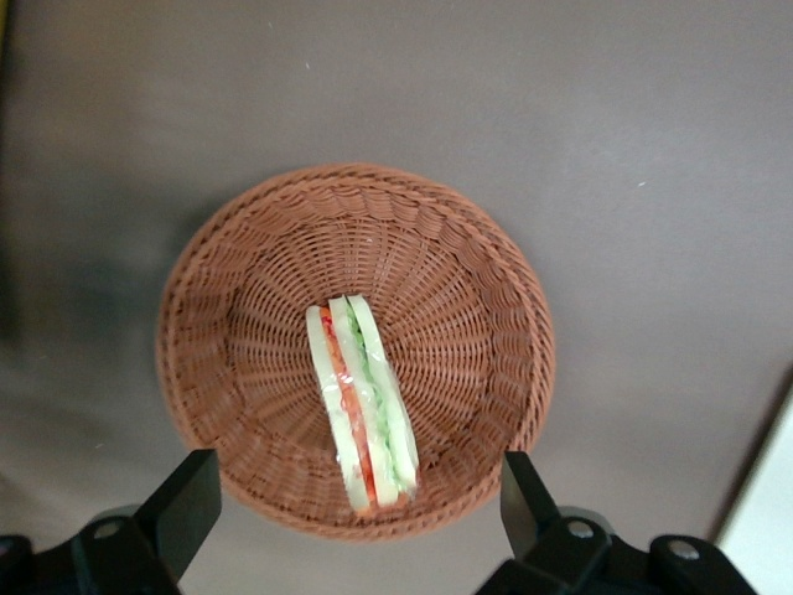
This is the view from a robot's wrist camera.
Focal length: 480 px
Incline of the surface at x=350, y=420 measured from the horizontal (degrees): 42
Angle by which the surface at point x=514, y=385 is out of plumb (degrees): 28
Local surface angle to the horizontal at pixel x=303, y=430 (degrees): 6
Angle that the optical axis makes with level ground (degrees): 77
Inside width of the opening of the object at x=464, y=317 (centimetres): 27
